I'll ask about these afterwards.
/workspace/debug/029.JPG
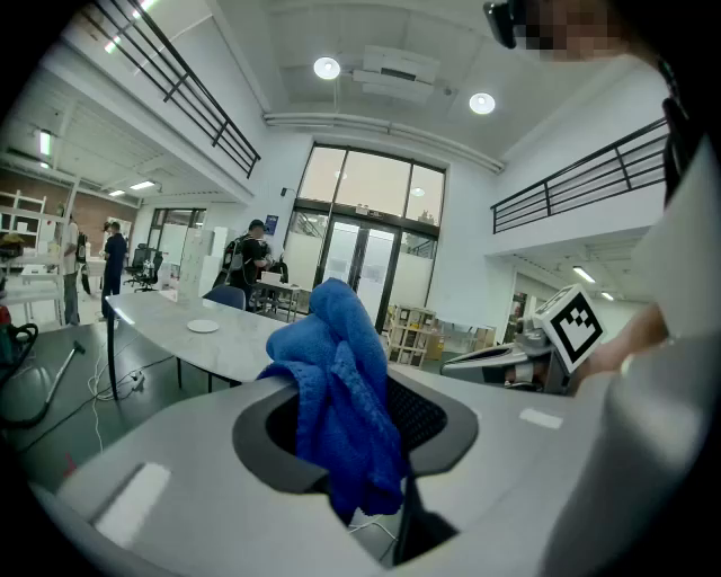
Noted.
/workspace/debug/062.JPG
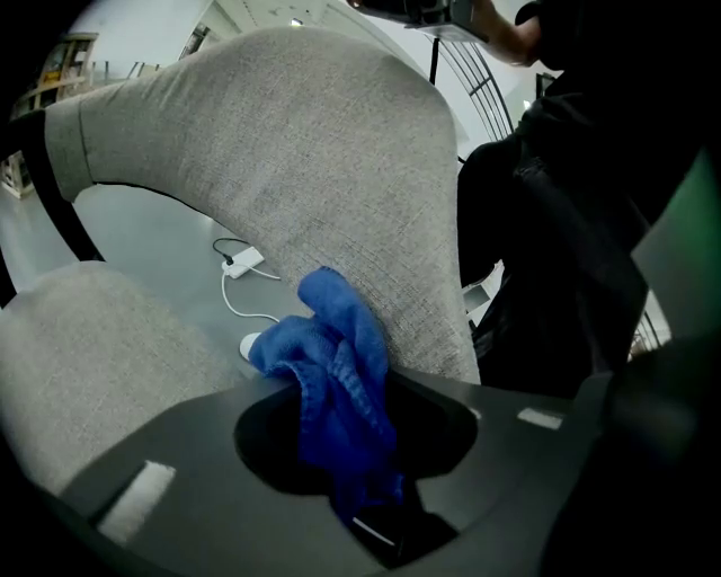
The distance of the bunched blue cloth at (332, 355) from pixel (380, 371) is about 0.03 meters.
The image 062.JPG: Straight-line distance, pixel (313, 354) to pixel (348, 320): 0.03 meters.
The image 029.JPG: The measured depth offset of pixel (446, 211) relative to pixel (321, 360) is 3.52 meters.
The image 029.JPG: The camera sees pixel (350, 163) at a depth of 3.78 meters.
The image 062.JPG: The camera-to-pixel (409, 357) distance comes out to 0.11 meters.
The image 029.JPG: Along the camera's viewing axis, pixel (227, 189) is 2.69 meters out.
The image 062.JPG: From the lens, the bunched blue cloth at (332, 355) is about 0.09 meters away.
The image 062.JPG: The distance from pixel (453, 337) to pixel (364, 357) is 0.07 meters.
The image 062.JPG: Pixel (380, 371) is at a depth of 0.09 meters.
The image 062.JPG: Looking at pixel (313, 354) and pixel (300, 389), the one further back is pixel (313, 354).
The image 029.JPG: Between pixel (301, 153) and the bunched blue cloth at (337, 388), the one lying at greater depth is pixel (301, 153).
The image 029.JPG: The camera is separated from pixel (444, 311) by 3.53 meters.
